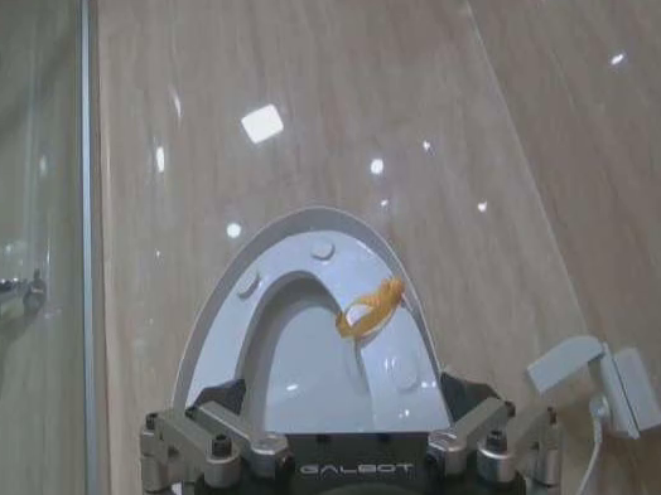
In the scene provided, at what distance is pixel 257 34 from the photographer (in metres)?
1.169

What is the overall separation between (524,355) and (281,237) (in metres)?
0.472

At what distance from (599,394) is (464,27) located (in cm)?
67.6

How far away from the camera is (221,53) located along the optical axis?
118.5 centimetres

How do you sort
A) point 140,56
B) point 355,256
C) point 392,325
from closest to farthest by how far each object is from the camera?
point 392,325 < point 355,256 < point 140,56

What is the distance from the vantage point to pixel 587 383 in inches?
27.12

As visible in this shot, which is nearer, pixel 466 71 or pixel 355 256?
pixel 355 256

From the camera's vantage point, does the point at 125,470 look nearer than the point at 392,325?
No

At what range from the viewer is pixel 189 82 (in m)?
1.188

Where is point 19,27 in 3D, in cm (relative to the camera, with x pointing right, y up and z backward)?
(-85.4, 45.4, -112.0)

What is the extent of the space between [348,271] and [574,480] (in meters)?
0.473

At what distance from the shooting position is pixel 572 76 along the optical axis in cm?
56.0

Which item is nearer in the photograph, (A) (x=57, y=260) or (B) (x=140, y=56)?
(A) (x=57, y=260)

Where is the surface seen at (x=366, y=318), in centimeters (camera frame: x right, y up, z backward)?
(4.6, -6.8, -52.2)

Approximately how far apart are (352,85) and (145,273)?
64.5cm

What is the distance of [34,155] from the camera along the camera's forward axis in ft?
3.442

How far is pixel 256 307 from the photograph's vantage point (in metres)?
0.639

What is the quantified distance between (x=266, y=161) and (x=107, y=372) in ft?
1.841

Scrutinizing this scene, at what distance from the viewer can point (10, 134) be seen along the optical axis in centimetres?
103.0

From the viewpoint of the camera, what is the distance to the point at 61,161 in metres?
1.110

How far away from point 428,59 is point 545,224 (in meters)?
0.407

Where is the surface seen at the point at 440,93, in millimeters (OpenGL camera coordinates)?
(256, 267, -951)

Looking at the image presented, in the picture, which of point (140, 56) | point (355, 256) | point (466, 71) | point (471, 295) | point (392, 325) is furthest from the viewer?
point (140, 56)
